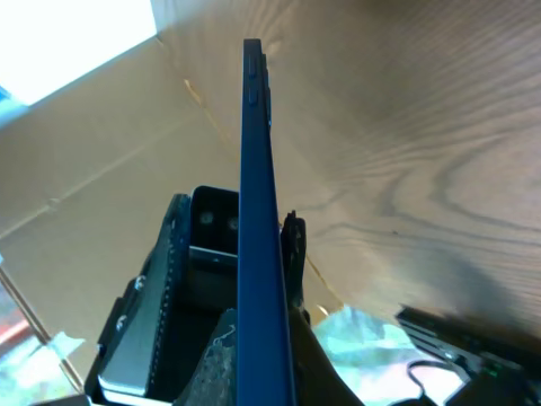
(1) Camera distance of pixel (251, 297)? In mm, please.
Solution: 70 millimetres
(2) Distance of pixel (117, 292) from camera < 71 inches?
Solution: Yes
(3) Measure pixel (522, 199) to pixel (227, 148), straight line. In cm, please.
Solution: 69.4 centimetres
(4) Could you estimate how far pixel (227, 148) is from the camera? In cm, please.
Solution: 87.6 centimetres
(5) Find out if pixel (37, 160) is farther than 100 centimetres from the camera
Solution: No
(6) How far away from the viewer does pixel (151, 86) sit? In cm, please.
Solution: 85.3 centimetres
